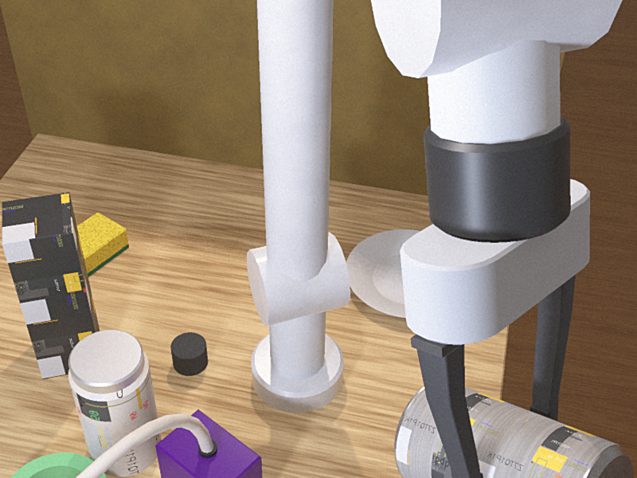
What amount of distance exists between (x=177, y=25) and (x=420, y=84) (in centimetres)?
33.3

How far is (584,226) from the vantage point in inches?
18.21

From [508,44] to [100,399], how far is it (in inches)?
23.03

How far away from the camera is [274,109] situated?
756 mm

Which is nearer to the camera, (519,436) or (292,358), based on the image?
(519,436)

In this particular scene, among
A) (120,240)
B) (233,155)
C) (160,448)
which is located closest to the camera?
(160,448)

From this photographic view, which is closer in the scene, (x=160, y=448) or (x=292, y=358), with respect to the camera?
(x=160, y=448)

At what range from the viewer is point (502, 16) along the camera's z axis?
369 millimetres

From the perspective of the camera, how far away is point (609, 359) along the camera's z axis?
2210 millimetres

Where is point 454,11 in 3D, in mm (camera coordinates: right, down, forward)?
(55, -92, 361)

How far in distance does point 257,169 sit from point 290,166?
53.5cm

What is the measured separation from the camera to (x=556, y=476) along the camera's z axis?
45.8 centimetres

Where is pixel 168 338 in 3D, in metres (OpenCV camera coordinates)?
(-0.180, 0.120, 1.070)

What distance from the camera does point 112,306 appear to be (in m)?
1.108

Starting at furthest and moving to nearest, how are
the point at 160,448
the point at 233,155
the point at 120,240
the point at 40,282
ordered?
the point at 233,155 > the point at 120,240 > the point at 40,282 > the point at 160,448

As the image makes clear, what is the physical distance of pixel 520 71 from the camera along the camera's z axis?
0.389 metres

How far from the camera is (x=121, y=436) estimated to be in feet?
2.874

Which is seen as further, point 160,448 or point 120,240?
point 120,240

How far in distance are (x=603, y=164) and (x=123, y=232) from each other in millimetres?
2019

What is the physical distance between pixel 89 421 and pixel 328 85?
40.0cm

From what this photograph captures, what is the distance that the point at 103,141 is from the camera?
1356mm

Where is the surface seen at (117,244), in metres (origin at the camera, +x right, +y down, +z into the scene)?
(-0.263, 0.008, 1.164)

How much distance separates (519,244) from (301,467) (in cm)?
58.4
